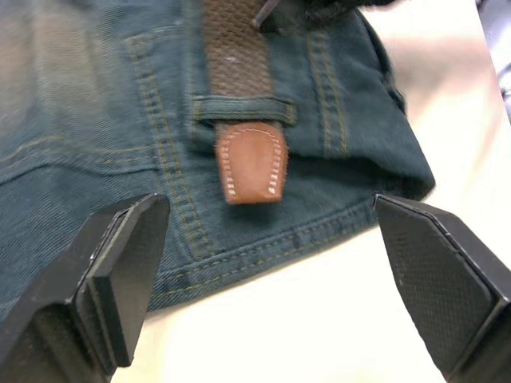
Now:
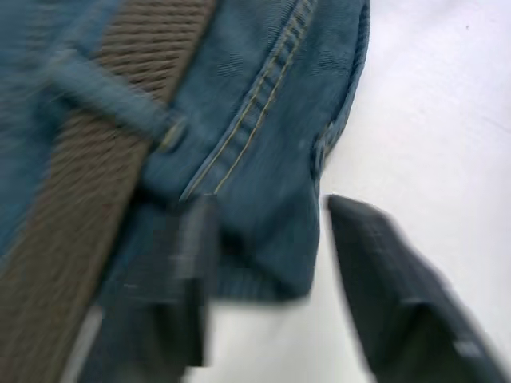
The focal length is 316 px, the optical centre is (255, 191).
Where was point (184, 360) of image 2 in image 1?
on the gripper
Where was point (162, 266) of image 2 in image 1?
on the gripper
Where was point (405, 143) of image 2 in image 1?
out of view
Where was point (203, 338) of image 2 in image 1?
on the gripper
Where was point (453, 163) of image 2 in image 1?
out of view
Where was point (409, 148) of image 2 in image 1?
out of view
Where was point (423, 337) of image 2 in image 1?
on the gripper
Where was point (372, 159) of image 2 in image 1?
out of view
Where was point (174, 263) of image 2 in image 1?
on the gripper
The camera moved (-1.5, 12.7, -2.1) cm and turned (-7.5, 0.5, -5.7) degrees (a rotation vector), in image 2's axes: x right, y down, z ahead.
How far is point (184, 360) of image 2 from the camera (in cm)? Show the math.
Same point in image 1: it moves with the camera, so can't triangulate
Estimated depth ≈ 6.5 cm
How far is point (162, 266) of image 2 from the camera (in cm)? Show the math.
Same point in image 1: it moves with the camera, so can't triangulate
Estimated depth ≈ 6.2 cm
